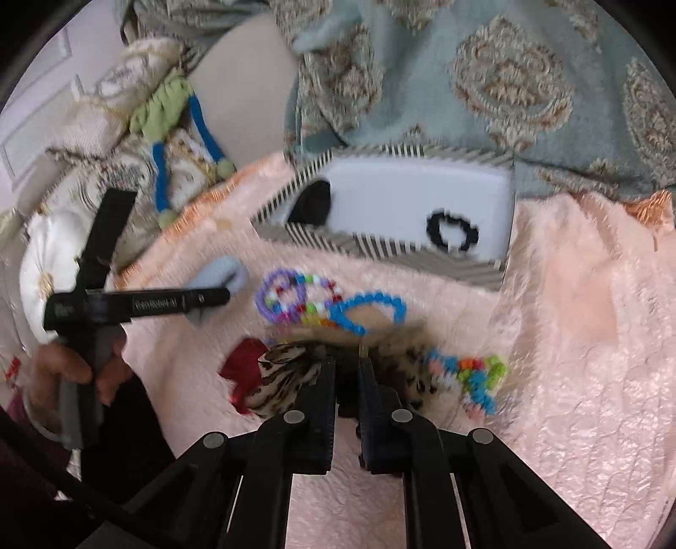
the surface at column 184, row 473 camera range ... 2.0 in
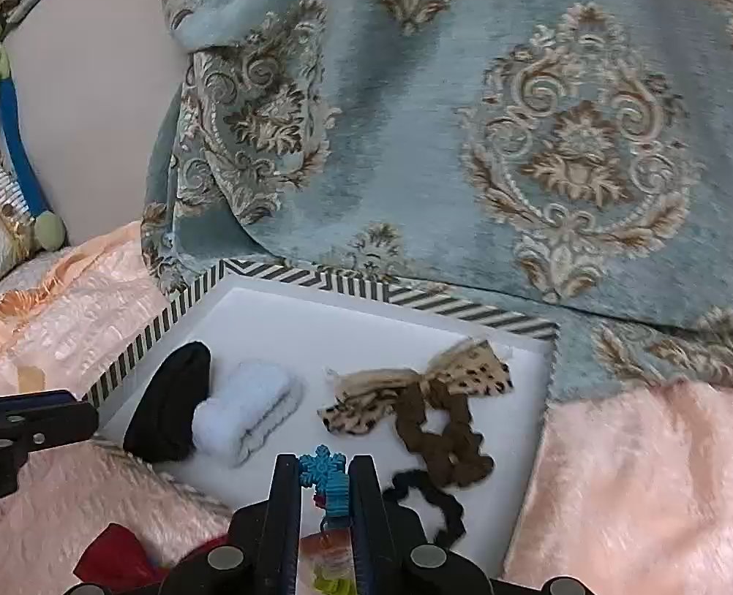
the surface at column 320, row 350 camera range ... 14.9 in
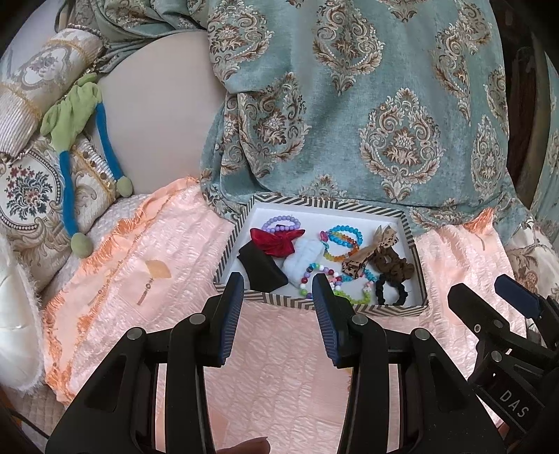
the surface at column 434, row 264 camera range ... 12.9 in
